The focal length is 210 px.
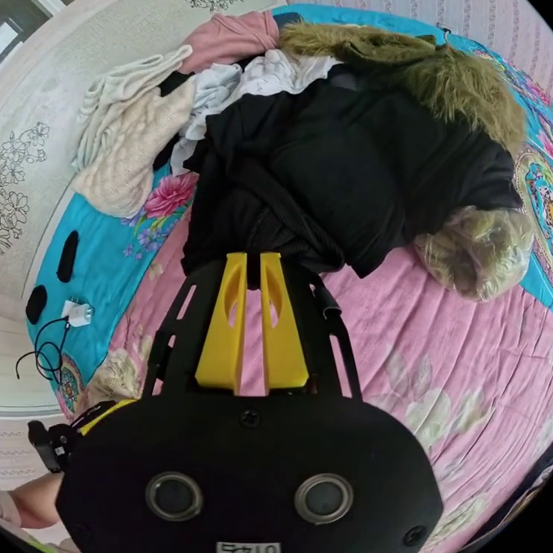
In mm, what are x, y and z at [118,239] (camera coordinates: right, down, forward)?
(-301, -65, 322)

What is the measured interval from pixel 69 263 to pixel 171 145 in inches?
14.74

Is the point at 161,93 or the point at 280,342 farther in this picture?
the point at 161,93

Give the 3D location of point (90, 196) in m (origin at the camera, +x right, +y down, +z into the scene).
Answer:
(-0.300, -0.124, 0.235)

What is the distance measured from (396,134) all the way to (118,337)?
481mm

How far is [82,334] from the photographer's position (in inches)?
11.82

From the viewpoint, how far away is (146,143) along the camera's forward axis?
0.221 meters

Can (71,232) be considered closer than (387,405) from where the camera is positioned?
No

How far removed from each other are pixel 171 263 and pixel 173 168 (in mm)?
189

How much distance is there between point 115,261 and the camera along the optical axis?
31.3 cm

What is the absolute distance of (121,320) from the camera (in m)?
0.283

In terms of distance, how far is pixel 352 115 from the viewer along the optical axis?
0.192 meters

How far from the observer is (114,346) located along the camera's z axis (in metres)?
0.277

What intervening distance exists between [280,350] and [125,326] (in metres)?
0.324

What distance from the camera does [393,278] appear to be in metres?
0.212

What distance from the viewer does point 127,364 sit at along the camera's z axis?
0.866 ft

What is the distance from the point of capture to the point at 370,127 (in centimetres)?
18.5

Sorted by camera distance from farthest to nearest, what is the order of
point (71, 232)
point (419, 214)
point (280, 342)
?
point (71, 232) > point (419, 214) > point (280, 342)

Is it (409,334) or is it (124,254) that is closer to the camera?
(409,334)

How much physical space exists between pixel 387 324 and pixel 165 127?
14.81 inches

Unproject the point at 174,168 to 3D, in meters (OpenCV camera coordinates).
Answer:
(-0.185, -0.198, 0.320)

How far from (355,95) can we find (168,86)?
0.304m

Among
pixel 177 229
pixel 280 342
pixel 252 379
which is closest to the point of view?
pixel 280 342
